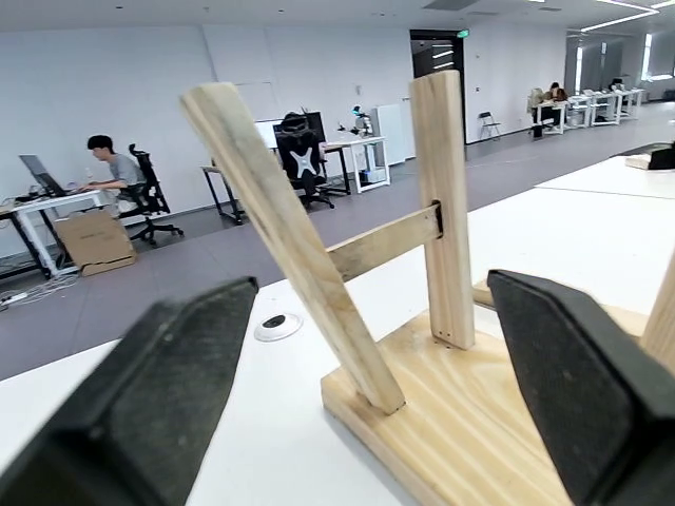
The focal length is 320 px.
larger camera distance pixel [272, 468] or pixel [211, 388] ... Pixel [272, 468].
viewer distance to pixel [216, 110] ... 6 inches.
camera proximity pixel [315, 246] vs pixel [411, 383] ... Pixel [315, 246].
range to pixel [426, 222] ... 9 inches.
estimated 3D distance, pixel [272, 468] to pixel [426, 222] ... 8 inches.
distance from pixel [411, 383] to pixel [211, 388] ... 8 inches.
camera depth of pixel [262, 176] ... 6 inches.
